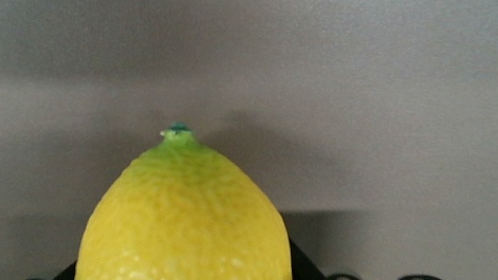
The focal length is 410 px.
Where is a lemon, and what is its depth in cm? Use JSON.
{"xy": [185, 249], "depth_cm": 9.2}
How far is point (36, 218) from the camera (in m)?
0.15
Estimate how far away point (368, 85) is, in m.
0.14
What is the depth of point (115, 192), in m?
0.11
